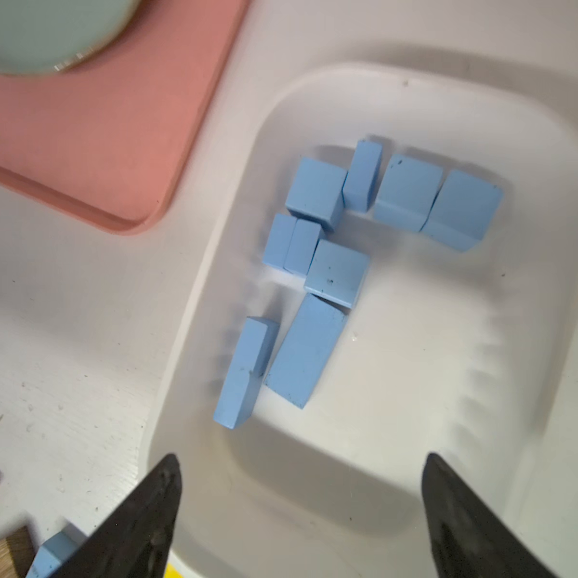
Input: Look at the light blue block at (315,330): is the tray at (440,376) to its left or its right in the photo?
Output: Right
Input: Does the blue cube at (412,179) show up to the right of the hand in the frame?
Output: Yes
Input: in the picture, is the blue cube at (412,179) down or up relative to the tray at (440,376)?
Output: Up
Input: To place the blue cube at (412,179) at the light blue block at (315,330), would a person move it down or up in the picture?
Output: Down
